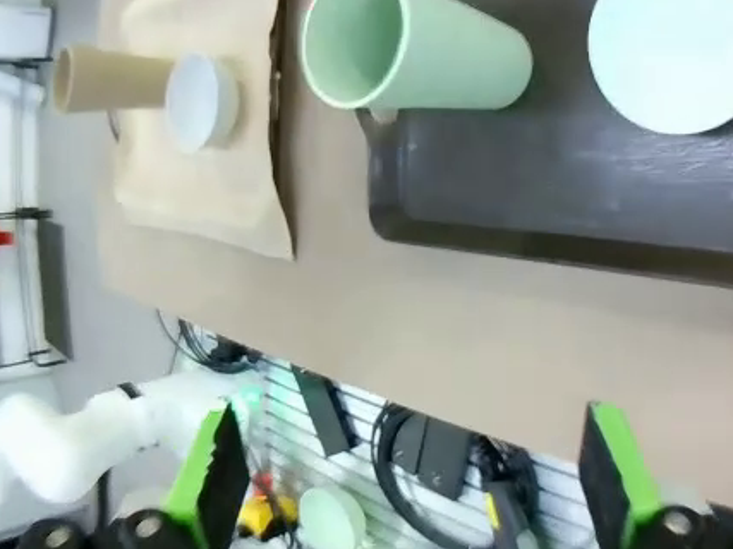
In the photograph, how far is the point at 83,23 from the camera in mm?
2934

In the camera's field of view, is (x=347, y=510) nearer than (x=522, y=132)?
No

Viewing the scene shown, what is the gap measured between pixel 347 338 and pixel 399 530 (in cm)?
36.0

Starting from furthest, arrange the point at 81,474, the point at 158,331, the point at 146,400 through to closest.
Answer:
the point at 158,331 > the point at 146,400 > the point at 81,474

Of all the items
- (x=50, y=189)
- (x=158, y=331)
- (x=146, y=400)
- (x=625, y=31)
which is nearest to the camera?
(x=625, y=31)

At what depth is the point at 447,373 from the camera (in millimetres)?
546

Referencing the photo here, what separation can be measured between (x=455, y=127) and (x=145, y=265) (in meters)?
0.599

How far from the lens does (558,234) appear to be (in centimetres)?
44.7

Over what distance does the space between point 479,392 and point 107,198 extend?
2.458 ft

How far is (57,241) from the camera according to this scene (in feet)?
12.161

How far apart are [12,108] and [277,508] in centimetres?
361.2

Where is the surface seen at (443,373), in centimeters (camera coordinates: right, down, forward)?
(6.8, 8.8, 54.8)

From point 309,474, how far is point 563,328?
60.7 centimetres

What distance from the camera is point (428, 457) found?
29.86 inches

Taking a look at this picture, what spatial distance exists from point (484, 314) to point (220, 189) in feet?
1.206

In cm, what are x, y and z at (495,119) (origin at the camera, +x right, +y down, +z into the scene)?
(10.0, -12.1, 47.0)

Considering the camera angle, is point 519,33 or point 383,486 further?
point 383,486

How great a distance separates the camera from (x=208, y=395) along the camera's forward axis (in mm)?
1000

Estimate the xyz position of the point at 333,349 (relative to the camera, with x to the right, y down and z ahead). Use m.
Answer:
(-0.034, 0.078, 0.645)

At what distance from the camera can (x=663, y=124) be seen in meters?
0.331

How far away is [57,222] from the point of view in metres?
3.669

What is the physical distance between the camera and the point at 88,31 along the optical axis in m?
2.890

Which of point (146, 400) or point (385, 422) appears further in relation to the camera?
point (146, 400)
